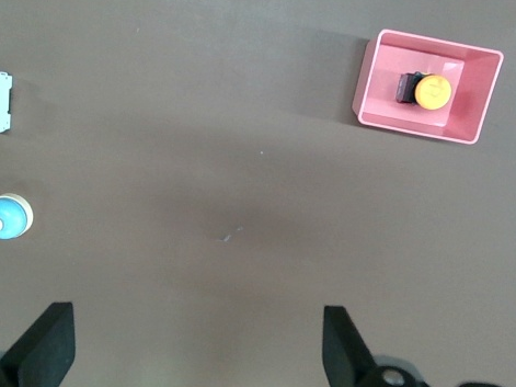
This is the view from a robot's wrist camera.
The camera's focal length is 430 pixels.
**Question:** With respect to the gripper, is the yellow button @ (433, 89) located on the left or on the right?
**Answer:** right

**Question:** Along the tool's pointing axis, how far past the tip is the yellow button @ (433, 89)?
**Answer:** 32.5 centimetres

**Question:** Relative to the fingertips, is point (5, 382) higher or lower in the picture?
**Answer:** lower

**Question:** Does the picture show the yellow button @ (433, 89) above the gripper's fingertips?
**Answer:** yes

